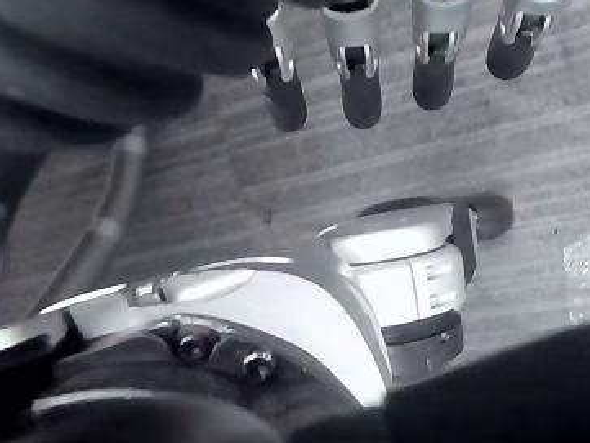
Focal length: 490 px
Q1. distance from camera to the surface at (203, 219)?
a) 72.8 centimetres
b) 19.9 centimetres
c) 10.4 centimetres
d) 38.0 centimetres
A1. a

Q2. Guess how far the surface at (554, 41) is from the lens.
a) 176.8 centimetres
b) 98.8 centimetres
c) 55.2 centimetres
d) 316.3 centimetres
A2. c

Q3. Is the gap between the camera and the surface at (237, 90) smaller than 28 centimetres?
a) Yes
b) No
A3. b

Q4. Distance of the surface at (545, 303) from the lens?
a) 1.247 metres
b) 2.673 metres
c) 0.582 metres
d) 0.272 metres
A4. c

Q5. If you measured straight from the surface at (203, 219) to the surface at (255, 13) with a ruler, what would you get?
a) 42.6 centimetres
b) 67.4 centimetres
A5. b

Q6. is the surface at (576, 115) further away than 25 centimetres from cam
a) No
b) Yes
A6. b

